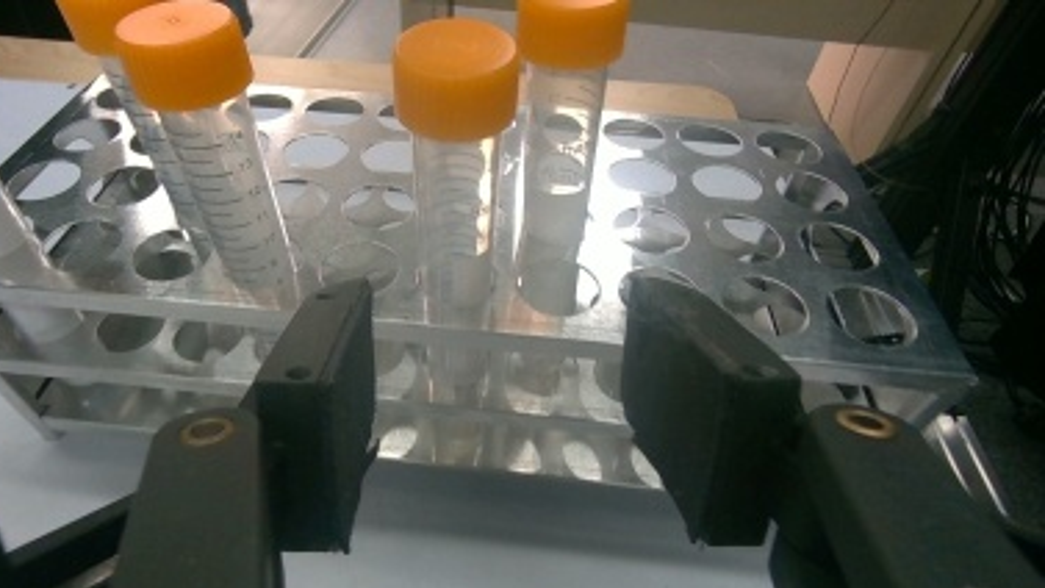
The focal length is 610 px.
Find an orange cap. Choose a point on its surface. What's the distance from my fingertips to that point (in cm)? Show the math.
Where the fingertips would meet: at (504, 367), depth ≈ 11.2 cm
Orange cap: at (455, 59), depth ≈ 9.4 cm
Forward = object depth - fingertip depth = 9.4 - 11.2 = -1.8 cm
Right of the fingertips ≈ -0.9 cm
Down from the fingertips ≈ -4.9 cm
Total distance = √(forward² + right² + down²) = √((-1.8)² + (-0.9)² + (-4.9)²) = 5.3 cm
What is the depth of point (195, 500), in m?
0.06
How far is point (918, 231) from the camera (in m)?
1.19
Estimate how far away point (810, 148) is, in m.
0.19
